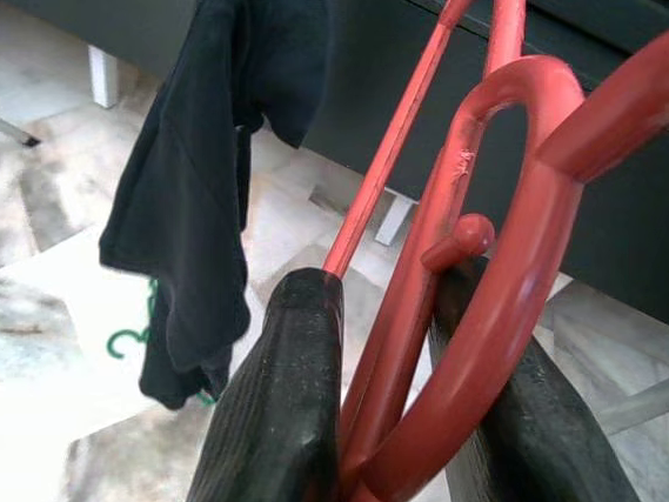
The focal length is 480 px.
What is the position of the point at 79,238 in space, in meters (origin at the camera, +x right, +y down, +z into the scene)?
(-0.490, -0.024, 0.940)

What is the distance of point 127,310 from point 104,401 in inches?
6.66

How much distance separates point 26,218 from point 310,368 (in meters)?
1.053

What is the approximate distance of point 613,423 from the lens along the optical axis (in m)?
0.542

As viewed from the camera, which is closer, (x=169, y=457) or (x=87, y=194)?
(x=169, y=457)

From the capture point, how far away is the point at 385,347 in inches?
3.23

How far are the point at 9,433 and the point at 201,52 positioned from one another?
2.348ft

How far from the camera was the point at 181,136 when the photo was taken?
0.905 feet

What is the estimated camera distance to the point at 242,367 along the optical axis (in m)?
0.067

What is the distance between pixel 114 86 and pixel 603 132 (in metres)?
1.264

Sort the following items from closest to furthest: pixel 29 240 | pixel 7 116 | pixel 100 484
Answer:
1. pixel 100 484
2. pixel 29 240
3. pixel 7 116

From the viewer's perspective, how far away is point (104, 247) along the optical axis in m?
0.352

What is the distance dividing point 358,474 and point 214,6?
0.825ft

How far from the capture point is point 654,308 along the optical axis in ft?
3.037

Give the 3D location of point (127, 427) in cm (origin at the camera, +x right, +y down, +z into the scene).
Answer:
(-32.4, 27.7, 75.6)

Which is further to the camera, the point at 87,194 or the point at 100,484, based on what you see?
the point at 87,194

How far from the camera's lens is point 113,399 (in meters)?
0.777

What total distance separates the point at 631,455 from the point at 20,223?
1327 mm

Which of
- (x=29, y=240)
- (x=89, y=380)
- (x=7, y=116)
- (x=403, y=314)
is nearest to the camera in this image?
(x=403, y=314)

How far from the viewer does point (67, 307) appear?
85.0cm

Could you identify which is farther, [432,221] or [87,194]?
[87,194]

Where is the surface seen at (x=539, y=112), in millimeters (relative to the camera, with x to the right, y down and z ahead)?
(28, -19, 64)

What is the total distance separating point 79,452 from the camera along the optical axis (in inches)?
28.32
